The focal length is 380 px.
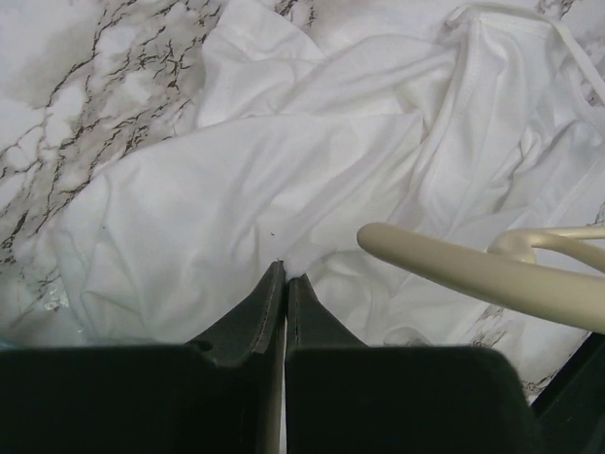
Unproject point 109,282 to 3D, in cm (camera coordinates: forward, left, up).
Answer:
(17.8, 9.1, -2.6)

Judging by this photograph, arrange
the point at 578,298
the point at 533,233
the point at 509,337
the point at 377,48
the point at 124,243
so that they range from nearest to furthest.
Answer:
the point at 578,298
the point at 533,233
the point at 124,243
the point at 377,48
the point at 509,337

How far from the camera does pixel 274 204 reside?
0.628 feet

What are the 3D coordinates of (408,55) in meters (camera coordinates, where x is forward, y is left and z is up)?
(0.229, -0.064, 0.103)

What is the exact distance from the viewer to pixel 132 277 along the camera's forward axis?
0.594 feet

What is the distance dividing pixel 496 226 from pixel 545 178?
0.053 metres

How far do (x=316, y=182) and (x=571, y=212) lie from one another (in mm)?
201

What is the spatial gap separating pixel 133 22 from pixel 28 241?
4.97 inches

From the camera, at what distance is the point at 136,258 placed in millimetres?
184

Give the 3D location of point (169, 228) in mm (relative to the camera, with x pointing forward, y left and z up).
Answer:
(188, 65, -1)

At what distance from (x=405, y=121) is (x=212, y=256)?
0.130m

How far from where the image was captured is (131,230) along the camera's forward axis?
182mm

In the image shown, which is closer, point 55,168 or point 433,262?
point 433,262

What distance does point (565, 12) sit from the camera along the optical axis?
268 millimetres

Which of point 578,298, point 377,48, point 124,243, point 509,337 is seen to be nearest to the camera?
point 578,298

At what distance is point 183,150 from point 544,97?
0.248 meters

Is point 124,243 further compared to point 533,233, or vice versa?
point 124,243

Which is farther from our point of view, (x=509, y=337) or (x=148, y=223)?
(x=509, y=337)

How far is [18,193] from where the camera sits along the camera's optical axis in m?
0.191

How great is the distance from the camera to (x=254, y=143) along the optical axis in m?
0.184

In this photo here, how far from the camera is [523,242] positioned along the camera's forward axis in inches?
3.78

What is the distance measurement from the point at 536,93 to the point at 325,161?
5.93 inches

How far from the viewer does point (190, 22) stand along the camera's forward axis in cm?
21.0
